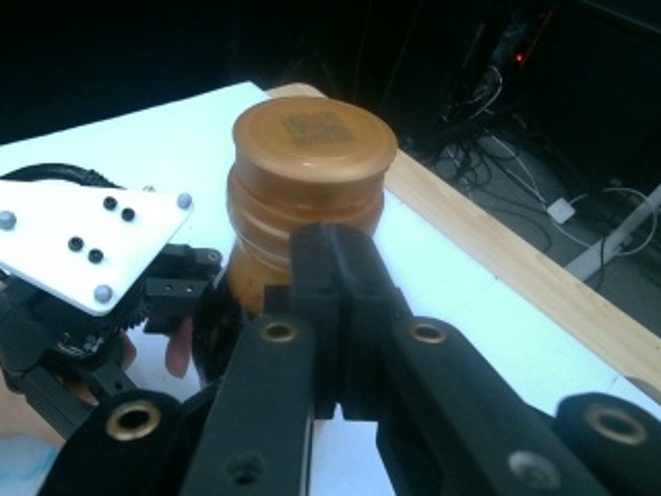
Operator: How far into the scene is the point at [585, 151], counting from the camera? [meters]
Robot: 1.65 m.
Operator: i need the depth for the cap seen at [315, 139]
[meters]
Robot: 0.11 m.
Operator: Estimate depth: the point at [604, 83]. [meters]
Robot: 1.55 m.
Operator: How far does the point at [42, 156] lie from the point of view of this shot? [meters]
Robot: 0.42 m.
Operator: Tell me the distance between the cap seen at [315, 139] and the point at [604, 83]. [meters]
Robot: 1.77 m.
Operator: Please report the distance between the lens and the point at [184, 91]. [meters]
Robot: 1.05 m.
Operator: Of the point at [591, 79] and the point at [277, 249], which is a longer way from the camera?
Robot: The point at [591, 79].
